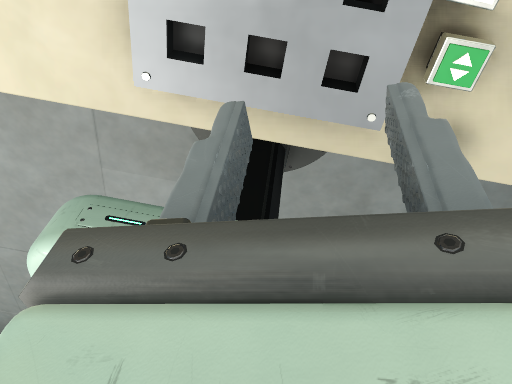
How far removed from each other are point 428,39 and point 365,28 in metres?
0.063

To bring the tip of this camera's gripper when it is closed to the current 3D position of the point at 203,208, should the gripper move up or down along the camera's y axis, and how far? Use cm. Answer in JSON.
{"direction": "down", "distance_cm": 3.6}

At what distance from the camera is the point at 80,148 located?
141.0 centimetres

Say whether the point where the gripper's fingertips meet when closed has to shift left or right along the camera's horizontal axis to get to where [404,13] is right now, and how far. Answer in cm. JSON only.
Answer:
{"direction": "right", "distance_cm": 6.8}

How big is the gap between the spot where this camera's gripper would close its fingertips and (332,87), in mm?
133

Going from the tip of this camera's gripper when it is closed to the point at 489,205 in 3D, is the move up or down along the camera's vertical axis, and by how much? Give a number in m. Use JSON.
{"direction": "down", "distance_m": 0.034}

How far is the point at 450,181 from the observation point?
0.098 metres

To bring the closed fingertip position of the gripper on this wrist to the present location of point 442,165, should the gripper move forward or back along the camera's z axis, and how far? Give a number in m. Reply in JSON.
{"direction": "back", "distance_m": 0.056}

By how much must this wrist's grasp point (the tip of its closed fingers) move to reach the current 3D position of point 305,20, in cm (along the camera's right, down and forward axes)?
(0.8, -7.9, 9.4)

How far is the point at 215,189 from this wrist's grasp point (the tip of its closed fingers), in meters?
0.065

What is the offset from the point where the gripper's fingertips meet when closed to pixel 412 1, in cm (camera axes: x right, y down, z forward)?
(7.1, -8.5, 8.0)

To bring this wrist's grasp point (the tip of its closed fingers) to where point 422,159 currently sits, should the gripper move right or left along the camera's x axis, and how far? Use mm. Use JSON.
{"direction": "right", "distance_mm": 22}

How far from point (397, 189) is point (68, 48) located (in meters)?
1.232

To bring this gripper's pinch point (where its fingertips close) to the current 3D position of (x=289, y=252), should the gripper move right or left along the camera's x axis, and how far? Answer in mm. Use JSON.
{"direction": "left", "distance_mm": 18}

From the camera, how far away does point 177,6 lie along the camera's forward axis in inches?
10.09

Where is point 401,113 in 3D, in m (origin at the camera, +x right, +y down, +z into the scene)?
(0.048, -0.026, 0.129)

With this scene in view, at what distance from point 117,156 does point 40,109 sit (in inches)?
11.33

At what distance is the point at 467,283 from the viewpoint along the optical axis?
61 mm

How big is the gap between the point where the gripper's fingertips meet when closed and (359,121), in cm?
14.7

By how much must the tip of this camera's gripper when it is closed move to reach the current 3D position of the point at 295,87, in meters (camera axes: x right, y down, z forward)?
(0.005, -0.044, 0.124)
